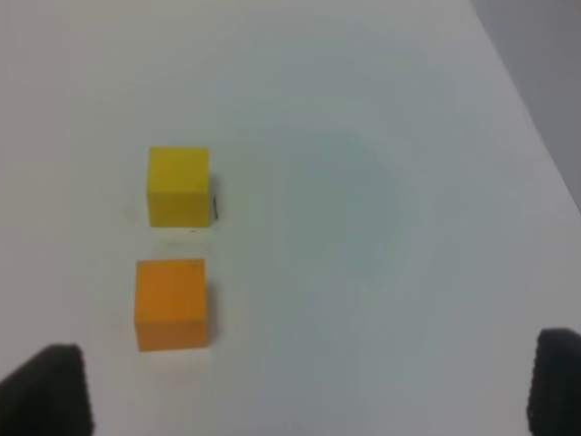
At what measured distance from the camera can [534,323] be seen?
0.426 meters

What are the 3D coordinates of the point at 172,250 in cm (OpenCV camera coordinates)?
(-8.1, 2.2, 42.4)

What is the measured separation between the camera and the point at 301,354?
39.1 centimetres

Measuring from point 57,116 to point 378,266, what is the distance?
0.272 m

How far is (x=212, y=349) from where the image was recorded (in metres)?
0.385

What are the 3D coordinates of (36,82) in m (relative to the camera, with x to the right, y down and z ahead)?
(-0.205, -0.109, 0.501)

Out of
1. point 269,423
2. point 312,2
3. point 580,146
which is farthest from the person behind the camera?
point 312,2

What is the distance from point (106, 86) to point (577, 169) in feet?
1.268

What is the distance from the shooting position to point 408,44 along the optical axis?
0.599m

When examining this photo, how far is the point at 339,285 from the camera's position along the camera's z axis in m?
0.426

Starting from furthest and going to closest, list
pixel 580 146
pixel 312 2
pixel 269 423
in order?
pixel 312 2 → pixel 580 146 → pixel 269 423

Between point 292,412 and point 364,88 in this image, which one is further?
point 364,88

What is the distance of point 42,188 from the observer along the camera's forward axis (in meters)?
0.439

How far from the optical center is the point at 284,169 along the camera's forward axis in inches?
19.00

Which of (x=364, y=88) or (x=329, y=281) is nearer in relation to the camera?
(x=329, y=281)

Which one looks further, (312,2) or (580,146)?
(312,2)

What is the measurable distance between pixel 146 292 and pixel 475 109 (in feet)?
1.135

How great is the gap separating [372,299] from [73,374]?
1.066ft

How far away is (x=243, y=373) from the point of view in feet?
1.240

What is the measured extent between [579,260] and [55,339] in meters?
0.368

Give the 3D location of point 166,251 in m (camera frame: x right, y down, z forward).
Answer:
(-0.085, 0.023, 0.423)

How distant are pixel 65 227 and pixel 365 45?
1.077 ft

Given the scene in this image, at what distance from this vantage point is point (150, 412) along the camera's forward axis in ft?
1.170
